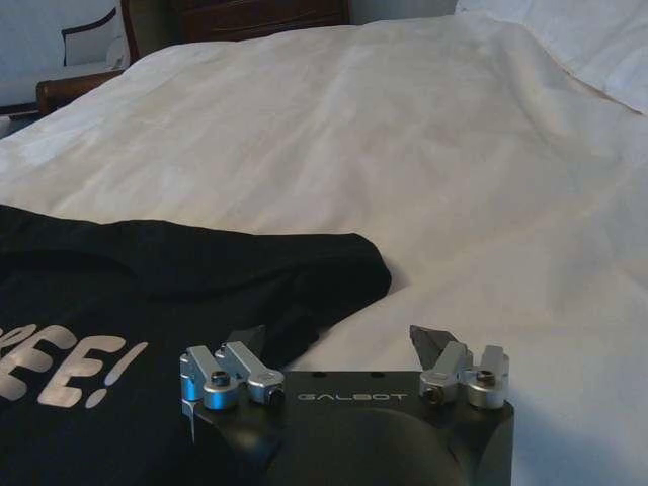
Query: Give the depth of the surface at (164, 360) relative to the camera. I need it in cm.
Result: 26
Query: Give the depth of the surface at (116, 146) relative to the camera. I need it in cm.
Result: 60
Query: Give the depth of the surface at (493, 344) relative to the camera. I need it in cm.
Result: 22
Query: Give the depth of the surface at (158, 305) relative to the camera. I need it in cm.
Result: 30
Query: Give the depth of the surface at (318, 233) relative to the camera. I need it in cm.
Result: 34
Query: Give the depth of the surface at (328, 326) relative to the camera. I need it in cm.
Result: 25
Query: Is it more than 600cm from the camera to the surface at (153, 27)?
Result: Nope.
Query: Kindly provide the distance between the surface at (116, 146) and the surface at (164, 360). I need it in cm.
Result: 46
